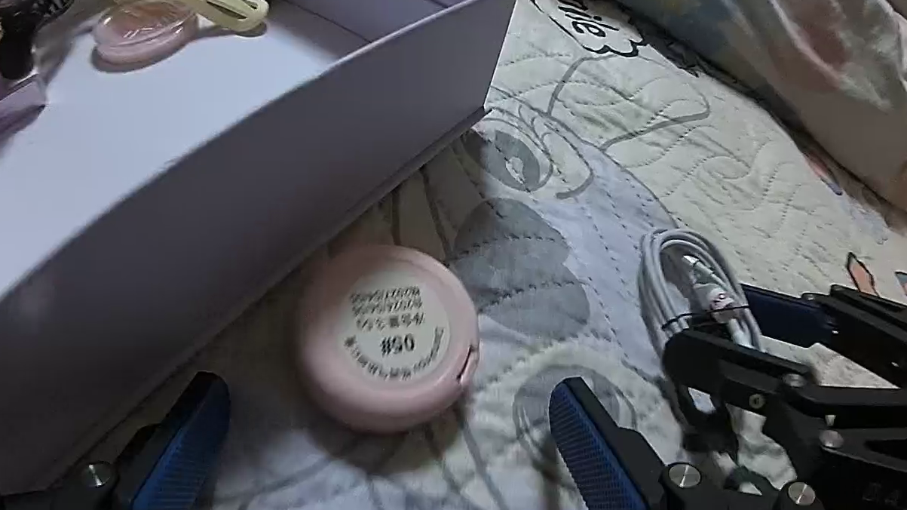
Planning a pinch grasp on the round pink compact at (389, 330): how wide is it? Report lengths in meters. 0.046 m.
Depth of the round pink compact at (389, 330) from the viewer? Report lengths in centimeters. 11.3 cm.
